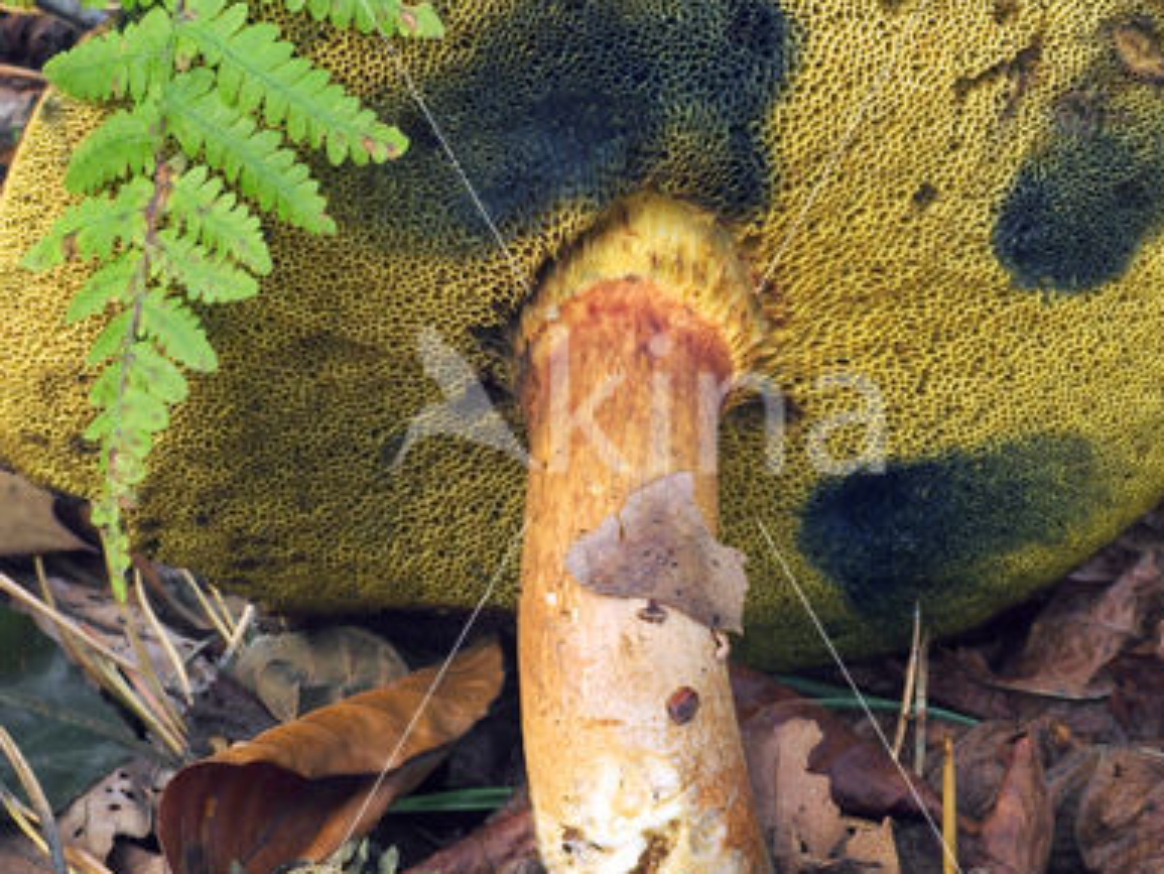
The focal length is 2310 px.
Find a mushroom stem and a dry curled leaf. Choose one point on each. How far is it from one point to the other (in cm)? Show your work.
Mushroom stem: at (633, 648), depth ≈ 25.4 cm
Dry curled leaf: at (315, 781), depth ≈ 27.8 cm
Gap across the image ≈ 4.3 cm
Depth gap = 27.8 − 25.4 = 2.4 cm
Distance = √(gap across the image² + depth gap²) = √(4.3² + 2.4²) = 4.9 cm
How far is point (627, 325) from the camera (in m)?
0.267
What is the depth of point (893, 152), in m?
0.268
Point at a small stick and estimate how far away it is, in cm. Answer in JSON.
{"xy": [947, 815], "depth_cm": 28.2}
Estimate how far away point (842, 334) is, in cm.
28.9
